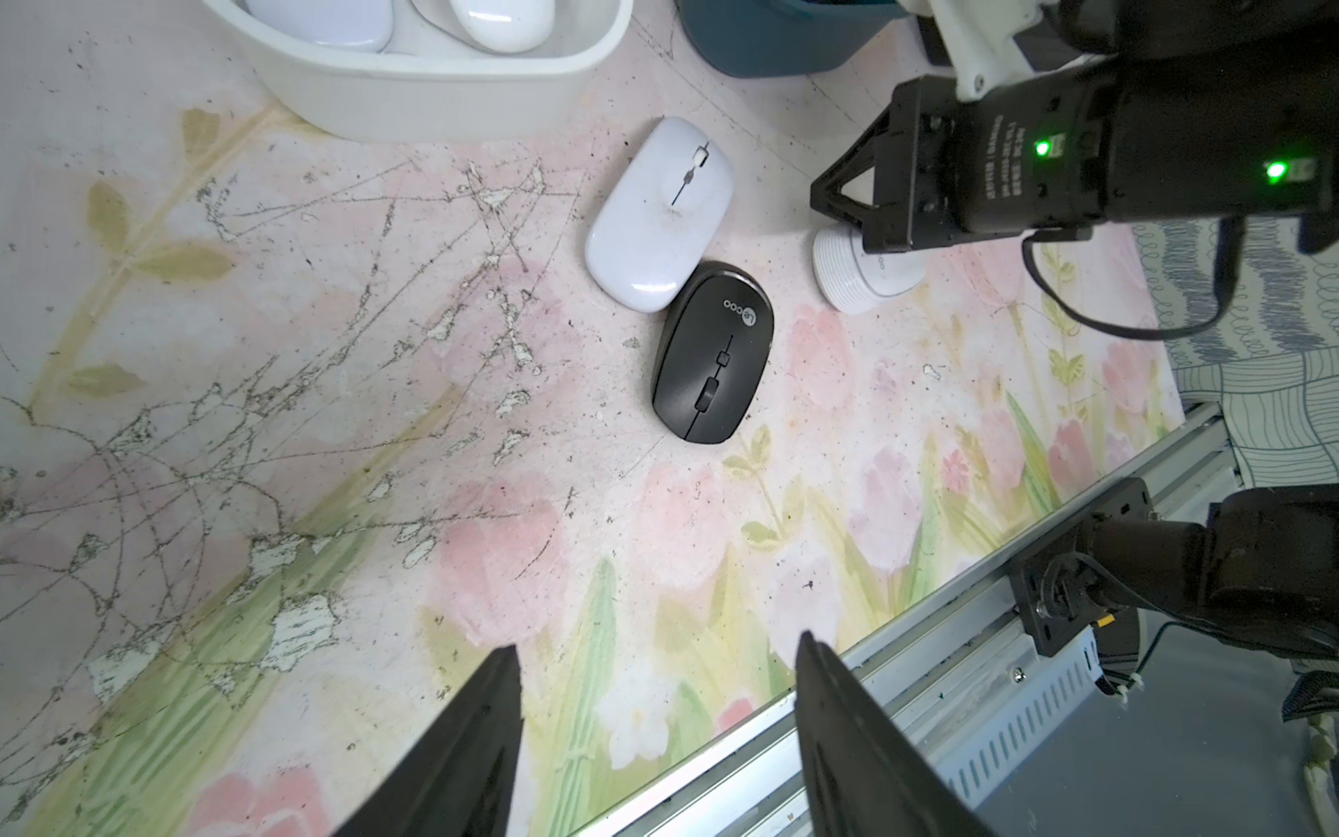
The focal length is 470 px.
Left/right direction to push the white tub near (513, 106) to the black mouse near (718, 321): right.
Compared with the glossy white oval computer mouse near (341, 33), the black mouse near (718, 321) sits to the right in the photo.
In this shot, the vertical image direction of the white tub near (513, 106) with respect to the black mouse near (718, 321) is up.
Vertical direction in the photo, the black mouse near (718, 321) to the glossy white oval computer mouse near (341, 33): up.
